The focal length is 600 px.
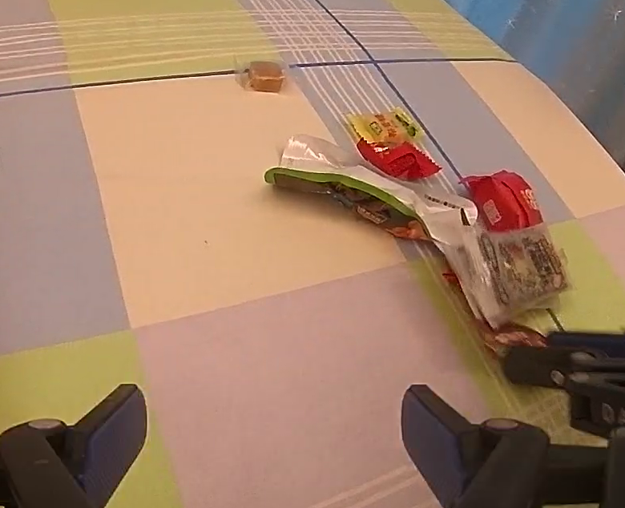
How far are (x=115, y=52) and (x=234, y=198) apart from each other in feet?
0.488

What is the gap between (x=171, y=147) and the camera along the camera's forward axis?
0.327m

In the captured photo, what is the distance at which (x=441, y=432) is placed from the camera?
0.110 m

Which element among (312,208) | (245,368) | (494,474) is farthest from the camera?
(312,208)

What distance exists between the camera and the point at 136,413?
0.124 meters

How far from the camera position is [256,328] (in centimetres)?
26.7

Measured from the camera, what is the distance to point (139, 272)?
0.269 m

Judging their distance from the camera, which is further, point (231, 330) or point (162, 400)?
point (231, 330)

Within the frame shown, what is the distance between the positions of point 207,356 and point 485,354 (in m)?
0.139

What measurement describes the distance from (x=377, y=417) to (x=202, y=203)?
0.459 feet

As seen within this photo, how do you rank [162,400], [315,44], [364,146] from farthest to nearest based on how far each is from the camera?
1. [315,44]
2. [364,146]
3. [162,400]

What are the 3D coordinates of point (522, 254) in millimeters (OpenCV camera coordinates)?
(107, 0, 292)

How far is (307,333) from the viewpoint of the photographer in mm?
273

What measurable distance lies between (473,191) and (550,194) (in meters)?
0.080

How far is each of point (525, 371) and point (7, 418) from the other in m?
0.223

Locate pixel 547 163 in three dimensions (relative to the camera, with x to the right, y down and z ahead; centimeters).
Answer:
(17.5, -6.6, 41.9)

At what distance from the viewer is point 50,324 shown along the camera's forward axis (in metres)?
0.239

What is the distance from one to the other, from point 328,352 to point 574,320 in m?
0.156

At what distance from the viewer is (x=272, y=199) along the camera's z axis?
1.057 feet

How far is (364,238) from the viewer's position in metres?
0.320

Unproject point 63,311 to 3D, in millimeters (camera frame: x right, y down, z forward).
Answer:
(-108, 25, 245)

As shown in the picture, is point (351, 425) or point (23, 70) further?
point (23, 70)

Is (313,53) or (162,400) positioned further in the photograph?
(313,53)
